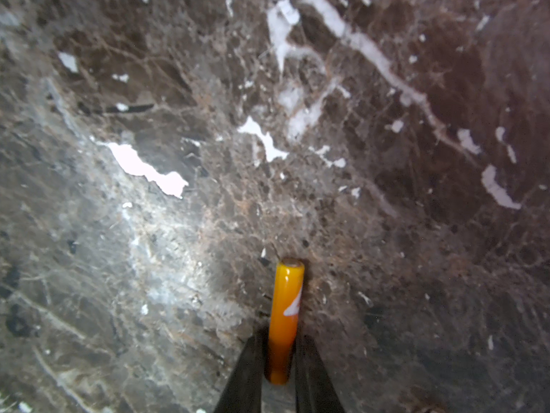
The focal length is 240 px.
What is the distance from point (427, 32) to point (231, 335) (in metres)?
0.130

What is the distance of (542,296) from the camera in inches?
3.85

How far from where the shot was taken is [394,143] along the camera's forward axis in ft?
0.297

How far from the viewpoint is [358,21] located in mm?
86

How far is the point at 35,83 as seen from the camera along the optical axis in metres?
0.086

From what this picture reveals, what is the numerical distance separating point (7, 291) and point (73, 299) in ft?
0.081

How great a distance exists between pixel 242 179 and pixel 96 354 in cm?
8.8

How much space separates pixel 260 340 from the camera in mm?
86

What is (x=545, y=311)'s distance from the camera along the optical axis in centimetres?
9.9

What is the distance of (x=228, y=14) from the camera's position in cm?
8.5

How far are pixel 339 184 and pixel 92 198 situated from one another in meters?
0.093

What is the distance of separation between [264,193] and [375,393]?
0.092 m

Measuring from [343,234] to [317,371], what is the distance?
45 mm

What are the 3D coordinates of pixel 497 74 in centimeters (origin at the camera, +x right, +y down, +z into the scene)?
(8.2, -4.6, 8.9)

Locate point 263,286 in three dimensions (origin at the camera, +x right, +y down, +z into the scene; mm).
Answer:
(-4, 30, 95)

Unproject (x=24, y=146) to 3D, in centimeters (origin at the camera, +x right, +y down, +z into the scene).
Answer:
(-9.0, -2.0, 8.8)

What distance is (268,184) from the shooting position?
0.091 metres

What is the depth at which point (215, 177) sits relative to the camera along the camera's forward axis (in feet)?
0.296
